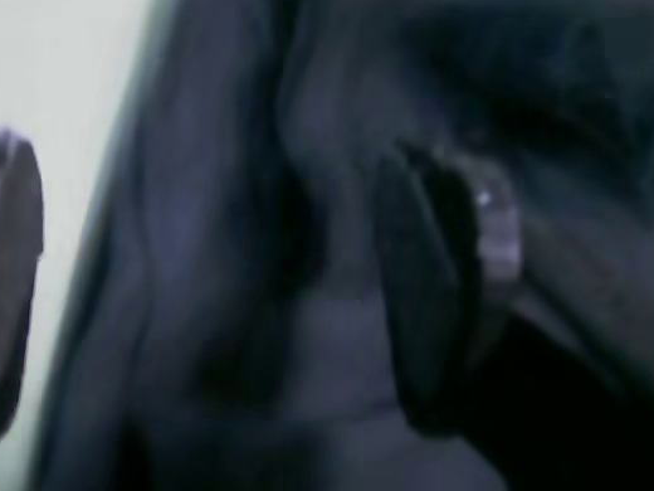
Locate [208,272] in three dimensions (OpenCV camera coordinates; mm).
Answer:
(-28, 6, 156)

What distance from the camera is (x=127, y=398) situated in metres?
0.146

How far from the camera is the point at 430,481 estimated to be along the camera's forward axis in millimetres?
179

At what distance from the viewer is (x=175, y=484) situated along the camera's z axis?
15.0cm

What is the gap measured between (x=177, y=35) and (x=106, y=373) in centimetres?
8.0

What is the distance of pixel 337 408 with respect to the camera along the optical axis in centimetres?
16.9

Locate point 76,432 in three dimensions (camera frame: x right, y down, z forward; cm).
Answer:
(-5.4, 4.0, 14.1)

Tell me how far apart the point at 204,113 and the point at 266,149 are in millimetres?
17

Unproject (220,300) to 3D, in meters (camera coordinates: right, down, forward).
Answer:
(-0.025, 0.013, 0.157)

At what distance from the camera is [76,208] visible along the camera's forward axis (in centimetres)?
14.5

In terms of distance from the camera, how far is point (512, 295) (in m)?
0.077

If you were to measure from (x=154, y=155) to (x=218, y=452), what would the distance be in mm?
70

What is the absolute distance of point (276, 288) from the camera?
0.163 m

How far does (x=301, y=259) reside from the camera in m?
0.165

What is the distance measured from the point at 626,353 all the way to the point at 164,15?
12.9 centimetres

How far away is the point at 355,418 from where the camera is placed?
0.562ft

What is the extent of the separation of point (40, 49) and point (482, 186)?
0.111 meters

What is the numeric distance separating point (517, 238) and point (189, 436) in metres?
0.099
